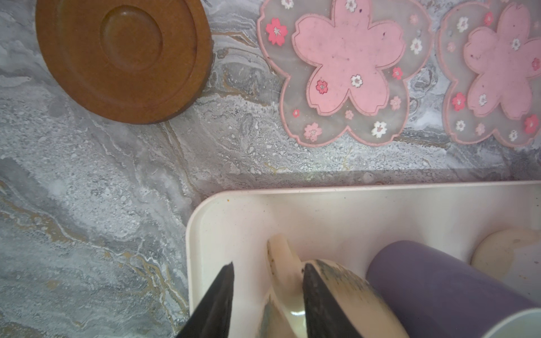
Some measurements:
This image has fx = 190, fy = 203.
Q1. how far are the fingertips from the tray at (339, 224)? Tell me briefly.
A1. Straight-line range from the fingertips to the tray at (339, 224): 10.8cm.

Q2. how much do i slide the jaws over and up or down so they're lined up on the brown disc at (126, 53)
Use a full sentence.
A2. Pointing the fingers straight at the brown disc at (126, 53) calls for a shift of 9.8cm left and 9.4cm up.

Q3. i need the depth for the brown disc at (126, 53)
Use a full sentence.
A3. From the lens, the brown disc at (126, 53) is about 13.5cm away.

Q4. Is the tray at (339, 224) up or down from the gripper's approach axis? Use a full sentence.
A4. For pointing at the tray at (339, 224), the required vertical shift in the gripper's own frame is down.

